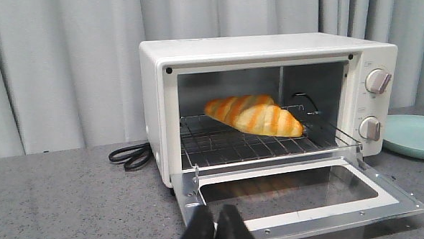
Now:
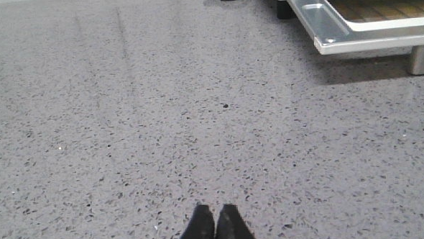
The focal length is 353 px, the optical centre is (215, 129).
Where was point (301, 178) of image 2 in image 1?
out of view
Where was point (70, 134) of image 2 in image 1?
out of view
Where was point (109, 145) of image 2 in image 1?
out of view
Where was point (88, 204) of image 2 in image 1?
out of view
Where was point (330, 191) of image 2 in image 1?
out of view
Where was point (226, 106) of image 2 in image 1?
out of view
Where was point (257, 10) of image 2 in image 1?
[155, 184]
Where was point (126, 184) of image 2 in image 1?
out of view
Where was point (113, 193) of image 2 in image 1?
out of view
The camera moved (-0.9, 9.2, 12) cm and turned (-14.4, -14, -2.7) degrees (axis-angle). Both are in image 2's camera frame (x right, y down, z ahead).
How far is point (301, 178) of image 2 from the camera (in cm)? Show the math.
Match in image 1: out of view, so can't triangulate
Estimated depth: about 19.3 cm
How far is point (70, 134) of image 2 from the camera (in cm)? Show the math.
Match in image 1: out of view, so can't triangulate
Estimated depth: about 25.1 cm
